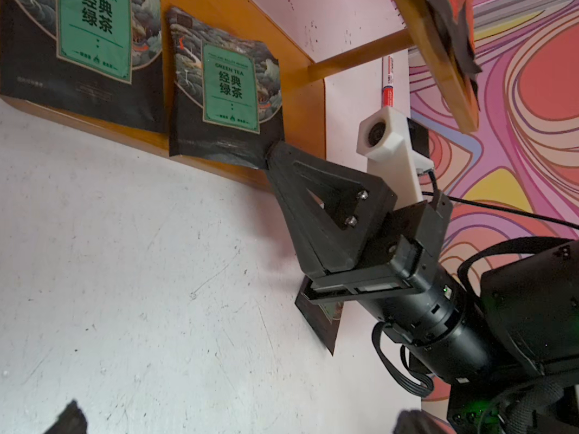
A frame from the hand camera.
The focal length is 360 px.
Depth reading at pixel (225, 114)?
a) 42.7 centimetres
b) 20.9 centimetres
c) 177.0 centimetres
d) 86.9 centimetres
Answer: b
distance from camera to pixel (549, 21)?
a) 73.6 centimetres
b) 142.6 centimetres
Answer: a
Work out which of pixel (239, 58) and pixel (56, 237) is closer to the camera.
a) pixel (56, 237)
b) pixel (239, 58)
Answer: a
